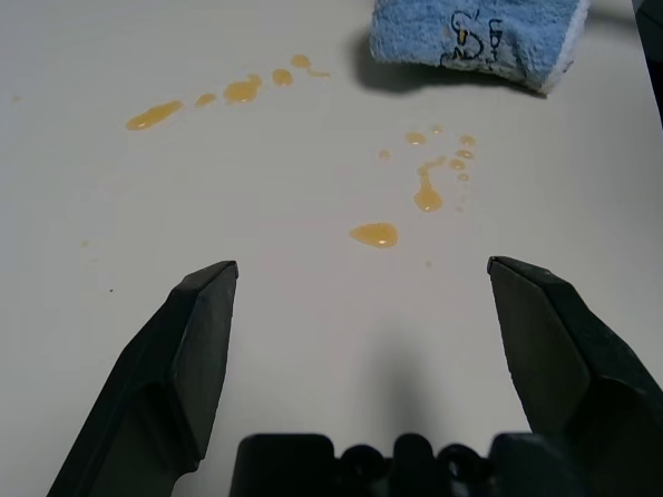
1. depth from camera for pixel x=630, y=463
~7.1 centimetres
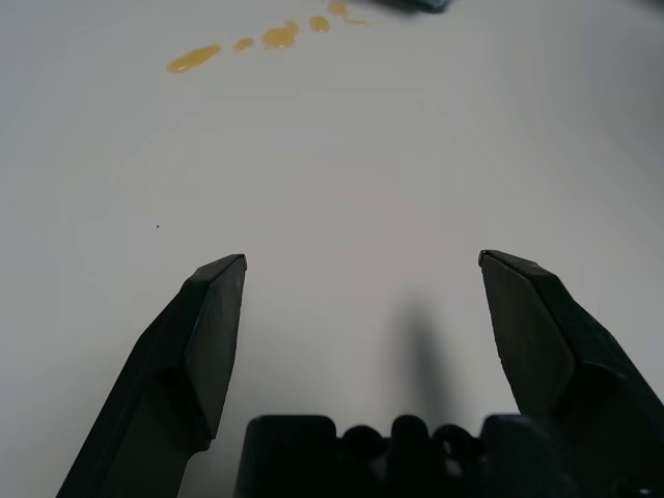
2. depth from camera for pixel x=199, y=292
~8.9 centimetres
